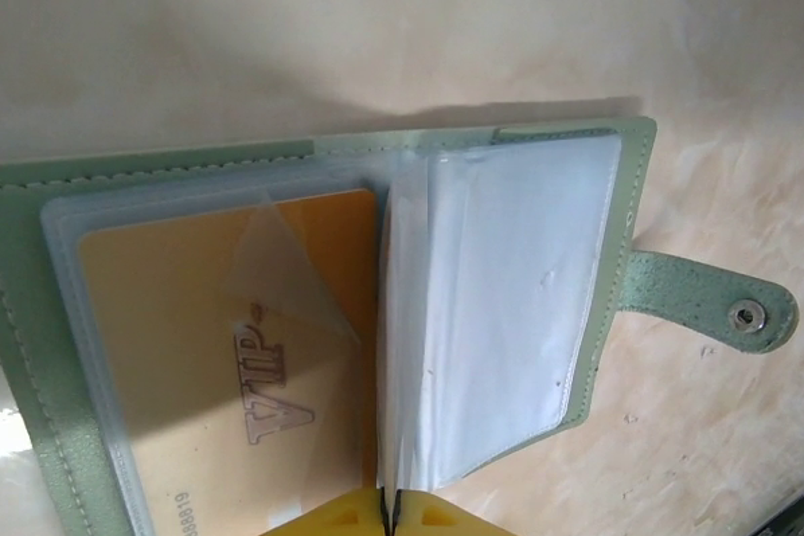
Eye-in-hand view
Q: Is it left or right that the orange card at [207, 349] needs to move in order to be horizontally centred in the image?
Options: left | right
A: right
Q: Seen in this image, does the gripper lie right or left of the card holder at [62, 390]?
Options: right | left
A: right
